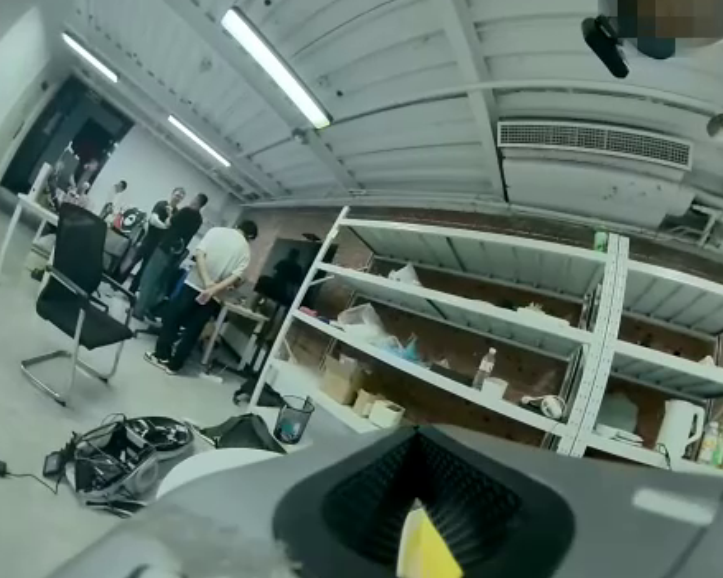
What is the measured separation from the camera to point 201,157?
4210 mm

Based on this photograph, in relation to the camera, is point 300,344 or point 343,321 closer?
point 343,321

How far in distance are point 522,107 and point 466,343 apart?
1.78 m

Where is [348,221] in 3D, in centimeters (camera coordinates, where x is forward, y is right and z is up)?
(199.0, -11.3, 54.5)

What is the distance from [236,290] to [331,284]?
4.330 ft

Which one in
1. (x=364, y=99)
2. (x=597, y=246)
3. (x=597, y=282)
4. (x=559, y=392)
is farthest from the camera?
(x=364, y=99)

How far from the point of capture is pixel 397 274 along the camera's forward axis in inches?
68.50

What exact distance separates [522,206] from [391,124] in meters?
1.41

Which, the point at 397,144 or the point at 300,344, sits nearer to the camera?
the point at 397,144

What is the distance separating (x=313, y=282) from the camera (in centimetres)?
201.4

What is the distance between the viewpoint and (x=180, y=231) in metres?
2.68

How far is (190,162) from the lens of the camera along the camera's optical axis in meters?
4.26

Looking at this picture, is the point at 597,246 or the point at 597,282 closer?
the point at 597,246

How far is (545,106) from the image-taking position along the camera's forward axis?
1.19 meters

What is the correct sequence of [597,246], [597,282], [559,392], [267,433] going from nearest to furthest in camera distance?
[597,246] < [597,282] < [559,392] < [267,433]

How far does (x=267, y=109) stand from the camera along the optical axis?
258.0cm

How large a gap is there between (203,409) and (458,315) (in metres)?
1.98

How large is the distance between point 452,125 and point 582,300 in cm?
171.4

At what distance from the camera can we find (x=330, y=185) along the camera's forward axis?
11.991 feet

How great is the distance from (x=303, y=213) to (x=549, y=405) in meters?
3.80

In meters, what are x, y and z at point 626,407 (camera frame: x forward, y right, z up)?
(0.793, 1.407, -0.649)

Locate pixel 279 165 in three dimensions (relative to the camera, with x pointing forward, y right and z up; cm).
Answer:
(379.8, -136.5, 197.8)

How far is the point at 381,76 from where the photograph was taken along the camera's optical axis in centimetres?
164.4
